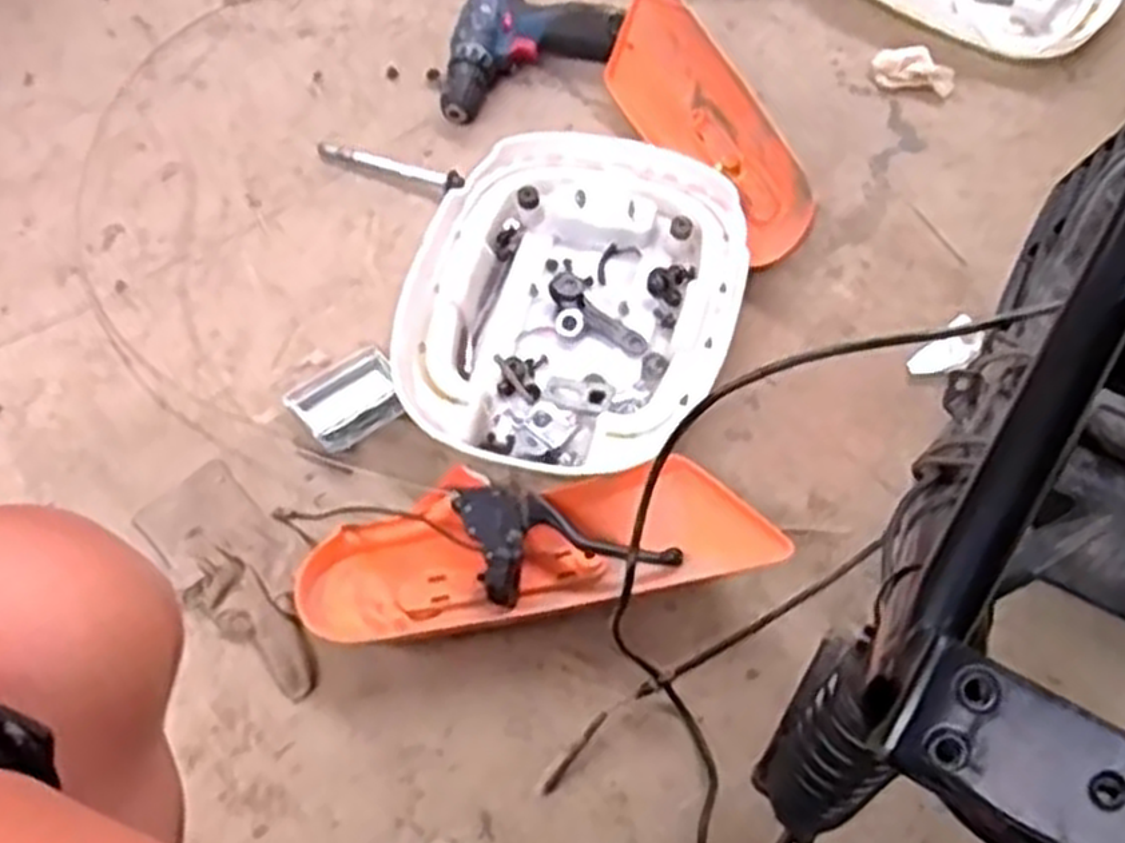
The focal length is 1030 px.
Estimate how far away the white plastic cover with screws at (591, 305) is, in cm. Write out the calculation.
Opposite edges: (397, 305), (743, 305)
True size ≈ 31.0 cm
Apparent size = 743 − 397 = 346 px
Depth = focal length × true size ÷ apparent size = 1030 × 31.0 ÷ 346 = 92.3 cm
